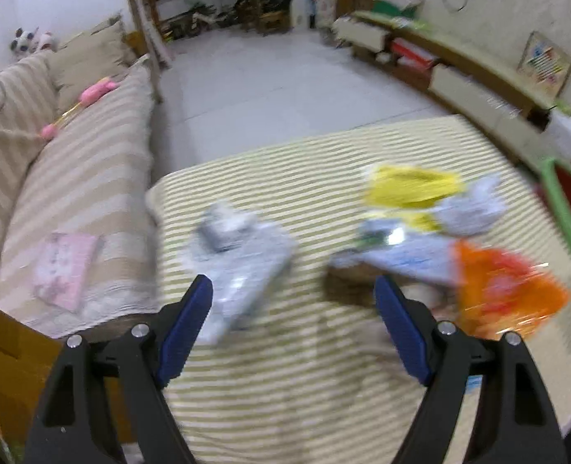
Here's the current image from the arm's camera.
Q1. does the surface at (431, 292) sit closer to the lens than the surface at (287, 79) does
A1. Yes

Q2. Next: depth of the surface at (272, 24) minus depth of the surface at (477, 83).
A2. About 1349 millimeters

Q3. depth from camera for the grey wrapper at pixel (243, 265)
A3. About 195 millimeters

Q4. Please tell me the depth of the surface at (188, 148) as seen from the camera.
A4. About 1129 millimeters

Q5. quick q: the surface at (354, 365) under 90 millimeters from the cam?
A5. No

